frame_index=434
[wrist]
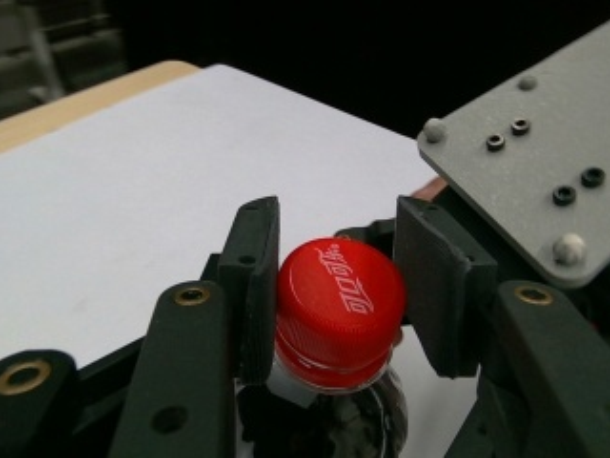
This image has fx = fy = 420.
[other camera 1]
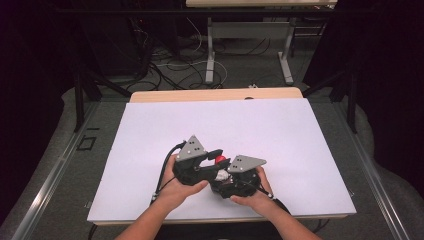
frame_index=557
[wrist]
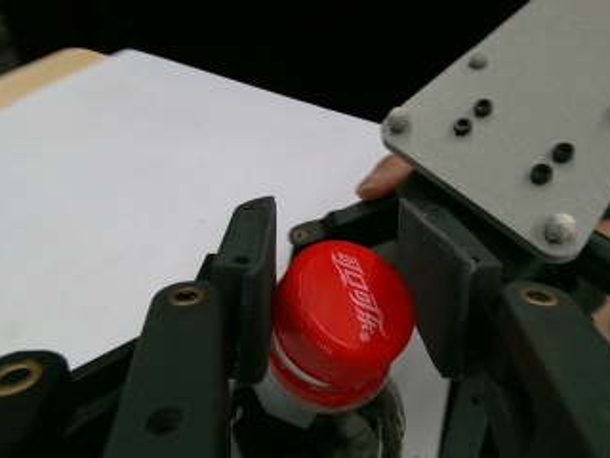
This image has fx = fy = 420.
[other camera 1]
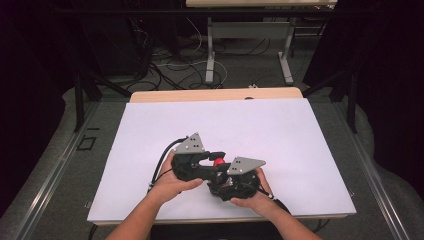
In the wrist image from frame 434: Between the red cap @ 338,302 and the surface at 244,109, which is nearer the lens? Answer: Looks like the red cap @ 338,302.
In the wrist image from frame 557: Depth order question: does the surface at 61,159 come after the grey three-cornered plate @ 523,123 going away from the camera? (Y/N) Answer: Y
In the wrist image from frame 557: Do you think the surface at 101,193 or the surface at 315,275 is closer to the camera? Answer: The surface at 315,275.
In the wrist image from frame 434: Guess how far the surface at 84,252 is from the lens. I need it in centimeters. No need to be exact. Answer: The depth is 33cm.
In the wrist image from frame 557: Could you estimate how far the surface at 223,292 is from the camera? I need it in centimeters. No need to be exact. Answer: Approximately 8cm.
